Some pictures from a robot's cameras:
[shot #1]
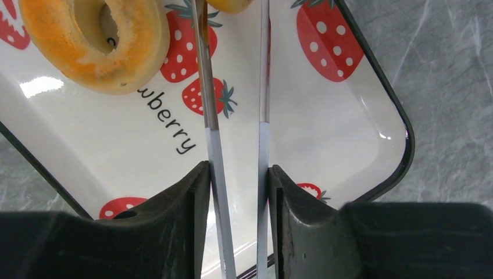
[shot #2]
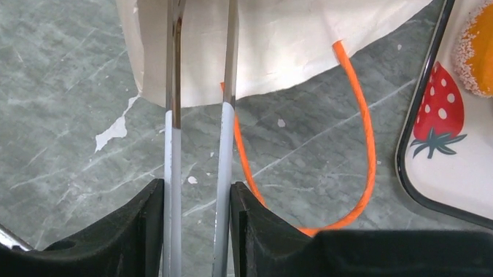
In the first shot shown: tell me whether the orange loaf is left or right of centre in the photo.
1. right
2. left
2.

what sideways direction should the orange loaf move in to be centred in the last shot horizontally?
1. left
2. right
1.

